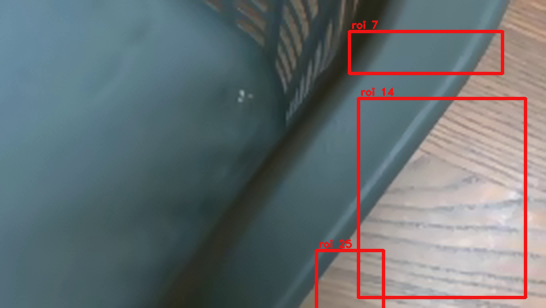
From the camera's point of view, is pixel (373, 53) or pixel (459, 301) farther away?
pixel (459, 301)
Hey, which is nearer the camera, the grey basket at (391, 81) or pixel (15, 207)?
the grey basket at (391, 81)
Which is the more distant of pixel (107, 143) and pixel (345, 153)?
pixel (107, 143)
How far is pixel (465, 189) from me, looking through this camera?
368 millimetres
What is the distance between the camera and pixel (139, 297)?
354 millimetres
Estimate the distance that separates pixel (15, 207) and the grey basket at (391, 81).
320 millimetres
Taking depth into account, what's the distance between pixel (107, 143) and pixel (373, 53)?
299 millimetres
